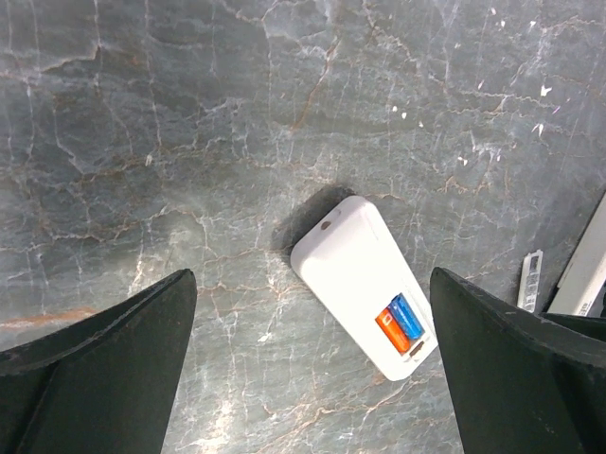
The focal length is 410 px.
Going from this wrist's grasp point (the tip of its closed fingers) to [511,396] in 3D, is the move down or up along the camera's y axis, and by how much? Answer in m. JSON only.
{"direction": "down", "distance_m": 0.018}

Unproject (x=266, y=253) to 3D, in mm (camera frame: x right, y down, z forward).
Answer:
(-17, 12, 190)

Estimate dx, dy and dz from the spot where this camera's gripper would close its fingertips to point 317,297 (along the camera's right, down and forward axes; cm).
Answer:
(0.4, 1.6, 5.4)

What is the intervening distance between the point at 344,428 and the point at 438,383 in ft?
0.304

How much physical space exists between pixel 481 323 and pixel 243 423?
0.167 meters

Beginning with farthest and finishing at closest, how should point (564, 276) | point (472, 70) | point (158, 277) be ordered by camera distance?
1. point (564, 276)
2. point (472, 70)
3. point (158, 277)

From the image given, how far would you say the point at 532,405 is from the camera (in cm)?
7.8

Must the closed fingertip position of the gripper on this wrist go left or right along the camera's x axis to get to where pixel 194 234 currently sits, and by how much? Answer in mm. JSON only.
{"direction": "left", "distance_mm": 47}

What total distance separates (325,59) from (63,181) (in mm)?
109

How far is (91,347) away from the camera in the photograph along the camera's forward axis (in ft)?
0.273

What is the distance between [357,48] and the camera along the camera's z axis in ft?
0.575

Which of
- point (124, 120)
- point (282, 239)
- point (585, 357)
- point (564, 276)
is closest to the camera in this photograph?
point (585, 357)

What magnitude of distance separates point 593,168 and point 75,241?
36.5cm

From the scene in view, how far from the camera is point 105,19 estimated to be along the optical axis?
5.04 inches

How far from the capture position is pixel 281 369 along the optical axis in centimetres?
22.4

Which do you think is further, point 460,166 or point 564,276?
point 564,276

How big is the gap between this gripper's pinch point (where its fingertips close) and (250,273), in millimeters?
49

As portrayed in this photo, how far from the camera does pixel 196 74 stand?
5.78 inches

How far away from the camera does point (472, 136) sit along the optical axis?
0.763 ft

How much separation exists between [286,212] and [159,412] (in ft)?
0.326

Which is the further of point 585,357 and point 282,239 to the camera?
point 282,239

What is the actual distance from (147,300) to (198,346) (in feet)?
0.280

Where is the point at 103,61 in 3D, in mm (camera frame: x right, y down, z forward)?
(-63, -53, 132)

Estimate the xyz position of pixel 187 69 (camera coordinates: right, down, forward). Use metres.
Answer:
(-0.040, -0.055, 0.145)

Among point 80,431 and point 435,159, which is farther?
point 435,159

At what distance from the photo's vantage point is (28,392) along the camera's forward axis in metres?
0.063

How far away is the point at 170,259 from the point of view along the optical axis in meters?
0.168
